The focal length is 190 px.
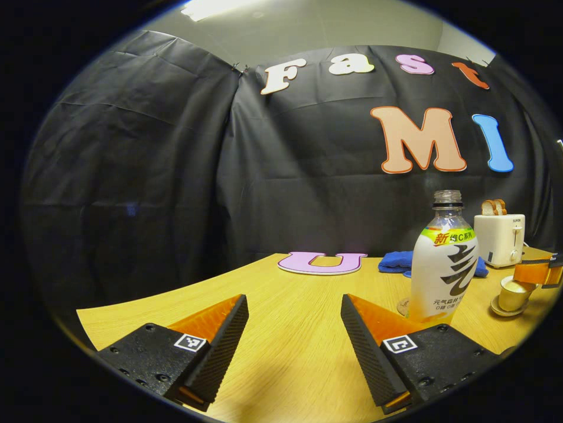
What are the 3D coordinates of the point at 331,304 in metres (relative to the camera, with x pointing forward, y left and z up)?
(0.328, -0.095, -0.213)

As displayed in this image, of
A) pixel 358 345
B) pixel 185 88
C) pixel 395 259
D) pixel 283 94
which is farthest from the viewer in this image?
pixel 283 94

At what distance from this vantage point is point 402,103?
0.560 meters

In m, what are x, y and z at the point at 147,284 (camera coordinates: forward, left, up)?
(0.555, 0.536, -0.314)

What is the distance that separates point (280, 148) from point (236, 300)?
85.2 cm

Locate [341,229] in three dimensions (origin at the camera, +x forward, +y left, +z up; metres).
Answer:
(0.770, -0.252, -0.085)

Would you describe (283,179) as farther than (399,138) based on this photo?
Yes

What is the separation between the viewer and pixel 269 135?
89.7 centimetres

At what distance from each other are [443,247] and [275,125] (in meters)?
0.962

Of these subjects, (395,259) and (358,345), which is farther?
(395,259)

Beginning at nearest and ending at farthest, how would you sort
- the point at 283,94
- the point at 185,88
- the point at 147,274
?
the point at 147,274 → the point at 185,88 → the point at 283,94

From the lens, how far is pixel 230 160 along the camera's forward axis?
91.6 cm

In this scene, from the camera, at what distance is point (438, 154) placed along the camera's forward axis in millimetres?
516

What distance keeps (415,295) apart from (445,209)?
102 mm

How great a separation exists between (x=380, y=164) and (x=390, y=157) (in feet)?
0.170

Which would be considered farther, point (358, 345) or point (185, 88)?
point (185, 88)

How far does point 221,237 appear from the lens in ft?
2.967

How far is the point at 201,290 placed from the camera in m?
0.406

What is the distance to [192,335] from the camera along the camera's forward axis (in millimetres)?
77

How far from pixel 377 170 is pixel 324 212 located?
30.6 centimetres

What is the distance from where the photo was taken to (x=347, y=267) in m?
0.555

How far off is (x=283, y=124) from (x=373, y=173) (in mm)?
520

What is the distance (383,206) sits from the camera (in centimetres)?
67.2
